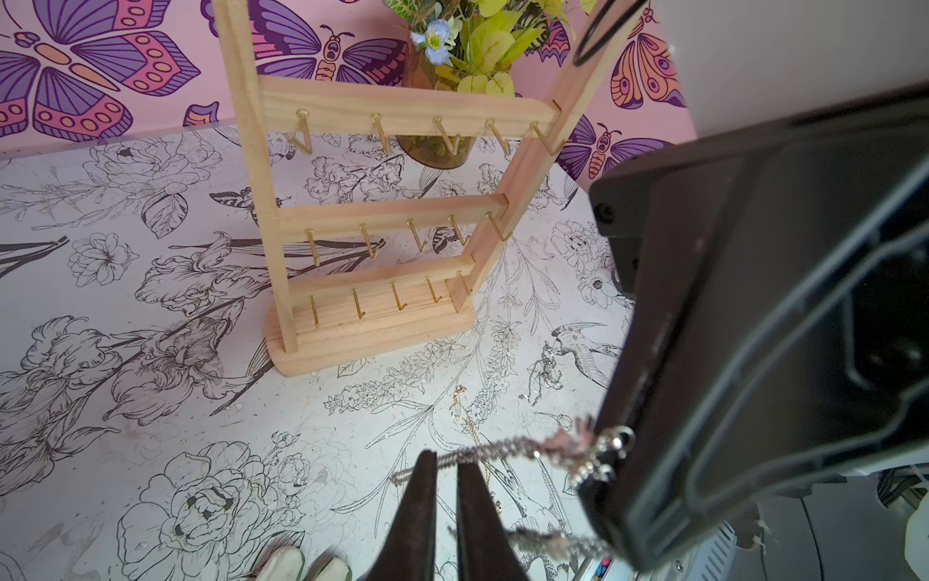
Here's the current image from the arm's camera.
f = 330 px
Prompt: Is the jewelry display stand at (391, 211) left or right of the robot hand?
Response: left

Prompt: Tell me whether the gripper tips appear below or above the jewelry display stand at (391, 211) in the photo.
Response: below

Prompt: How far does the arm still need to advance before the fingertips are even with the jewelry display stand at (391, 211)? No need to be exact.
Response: about 20 cm

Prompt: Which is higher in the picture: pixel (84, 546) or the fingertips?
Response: the fingertips

